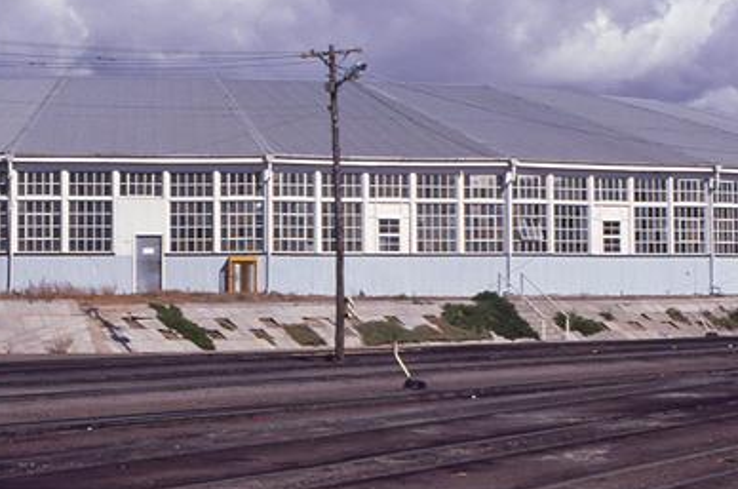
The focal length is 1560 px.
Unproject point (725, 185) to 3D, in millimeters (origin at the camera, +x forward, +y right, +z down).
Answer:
(74942, 17266, -2855)

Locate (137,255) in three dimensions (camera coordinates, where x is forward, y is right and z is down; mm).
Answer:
(64551, -9548, 472)

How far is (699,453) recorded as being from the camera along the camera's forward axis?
890 inches

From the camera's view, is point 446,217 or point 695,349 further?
point 446,217

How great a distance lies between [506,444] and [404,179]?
45.1 meters

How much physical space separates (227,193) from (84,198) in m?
5.92

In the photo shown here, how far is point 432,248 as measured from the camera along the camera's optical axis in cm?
6852

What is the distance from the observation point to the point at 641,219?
7298cm

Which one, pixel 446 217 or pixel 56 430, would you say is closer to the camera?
pixel 56 430

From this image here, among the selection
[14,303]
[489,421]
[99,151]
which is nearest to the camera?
[489,421]

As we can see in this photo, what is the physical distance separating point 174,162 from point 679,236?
24.5 metres

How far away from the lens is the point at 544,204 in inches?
2774

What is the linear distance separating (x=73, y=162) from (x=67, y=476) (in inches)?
1789

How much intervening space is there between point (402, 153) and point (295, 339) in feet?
48.1

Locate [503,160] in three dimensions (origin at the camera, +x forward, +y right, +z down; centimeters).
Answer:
(6896, 596, -372)

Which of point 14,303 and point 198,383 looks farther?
point 14,303

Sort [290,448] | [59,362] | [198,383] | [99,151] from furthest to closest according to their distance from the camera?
[99,151]
[59,362]
[198,383]
[290,448]

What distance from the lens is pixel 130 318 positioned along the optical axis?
56049mm

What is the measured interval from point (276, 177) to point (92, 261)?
8540mm

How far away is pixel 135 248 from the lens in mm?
64805

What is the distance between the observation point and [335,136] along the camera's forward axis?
5158cm

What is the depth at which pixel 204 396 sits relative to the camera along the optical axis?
3327 cm

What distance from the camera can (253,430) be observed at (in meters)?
26.1
